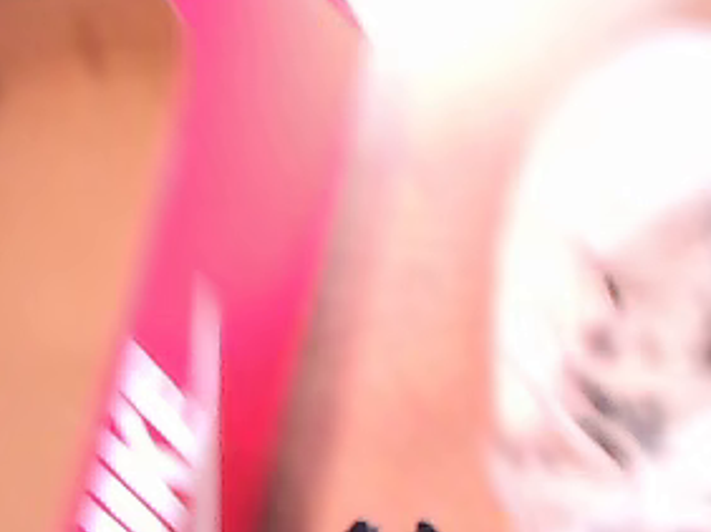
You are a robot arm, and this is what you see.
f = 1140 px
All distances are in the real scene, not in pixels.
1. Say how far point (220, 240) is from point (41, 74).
8.1 in.
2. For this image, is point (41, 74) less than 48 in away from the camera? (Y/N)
Y.
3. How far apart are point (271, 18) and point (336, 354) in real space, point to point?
4.3 in.
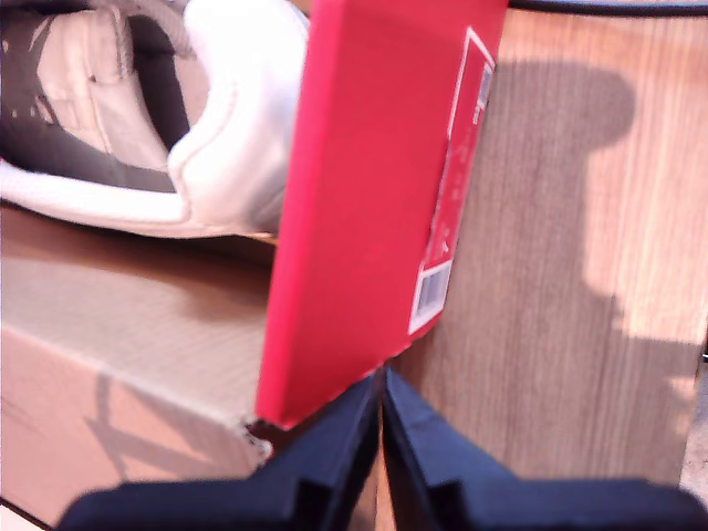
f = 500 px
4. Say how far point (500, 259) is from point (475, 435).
2.6 in.
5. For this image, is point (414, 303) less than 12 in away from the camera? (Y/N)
Y.
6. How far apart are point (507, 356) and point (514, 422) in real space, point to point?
0.9 in.
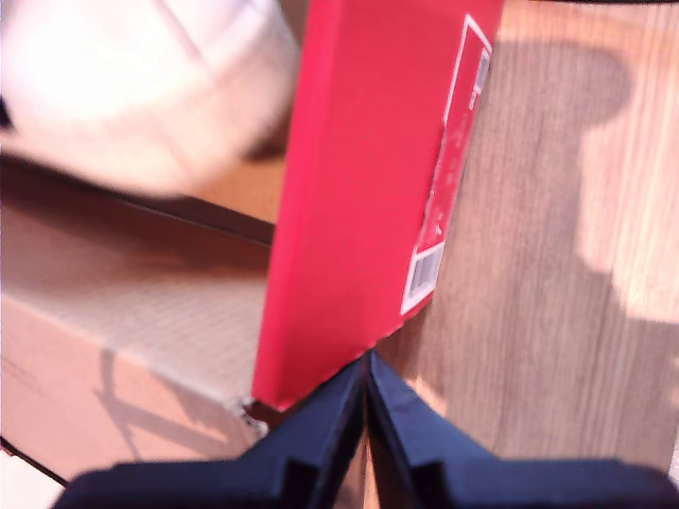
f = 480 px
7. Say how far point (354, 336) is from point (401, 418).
1.1 in.
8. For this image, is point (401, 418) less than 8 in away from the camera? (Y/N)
Y.
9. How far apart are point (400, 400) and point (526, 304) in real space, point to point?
3.4 in.
